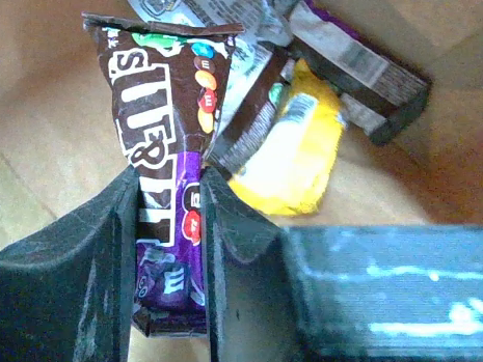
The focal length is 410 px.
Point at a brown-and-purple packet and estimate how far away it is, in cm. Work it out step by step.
Location: (164, 70)
Edges: (141, 330), (162, 23)
Size in pixels = √((162 − 141)² + (330 − 23)²) = 308 px
Real size ≈ 10.3 cm
Distance from the camera = focal length × real size ÷ size in pixels = 410 × 10.3 ÷ 308 = 13.7 cm
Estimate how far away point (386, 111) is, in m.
0.303
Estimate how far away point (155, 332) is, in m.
0.127
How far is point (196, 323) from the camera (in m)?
0.129
